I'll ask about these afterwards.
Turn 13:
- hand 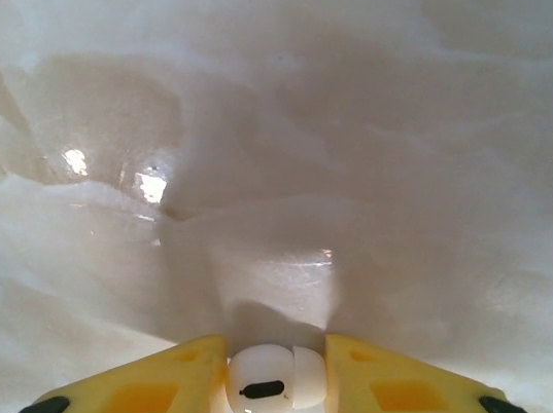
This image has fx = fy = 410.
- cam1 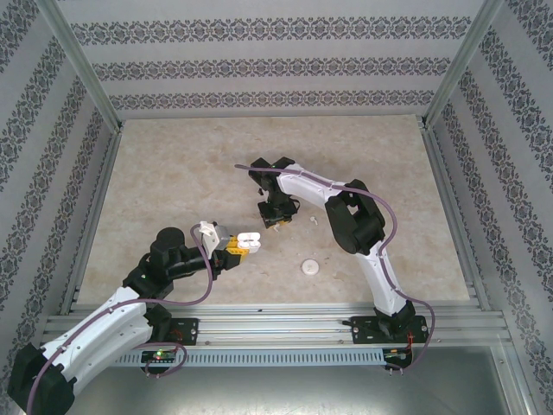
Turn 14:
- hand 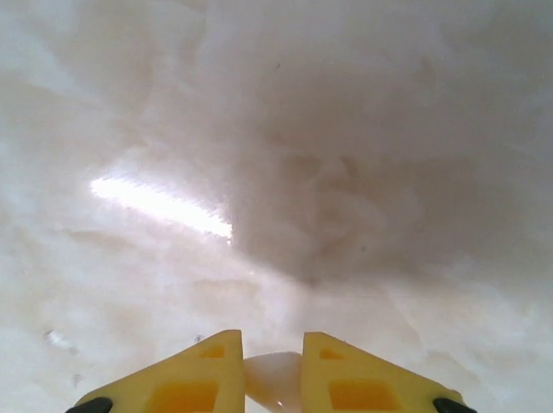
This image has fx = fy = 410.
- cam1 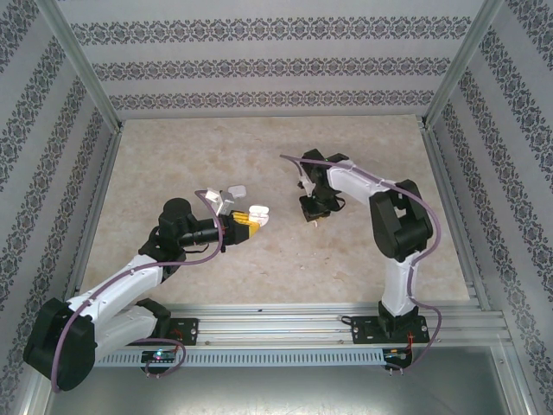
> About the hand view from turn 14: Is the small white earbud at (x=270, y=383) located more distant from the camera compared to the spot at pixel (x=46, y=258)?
no
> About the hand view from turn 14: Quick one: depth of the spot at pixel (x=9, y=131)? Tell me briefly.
The spot at pixel (x=9, y=131) sits about 0.101 metres away.
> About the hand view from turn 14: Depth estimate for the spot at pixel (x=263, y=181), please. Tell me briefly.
Close to 0.099 metres.
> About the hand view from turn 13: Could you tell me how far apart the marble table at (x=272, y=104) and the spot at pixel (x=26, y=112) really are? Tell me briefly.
I get 0.043 metres.
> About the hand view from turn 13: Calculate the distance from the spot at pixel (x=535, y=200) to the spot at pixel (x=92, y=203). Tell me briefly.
About 0.081 metres.
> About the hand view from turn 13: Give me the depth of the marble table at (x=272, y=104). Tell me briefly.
About 0.065 metres from the camera.
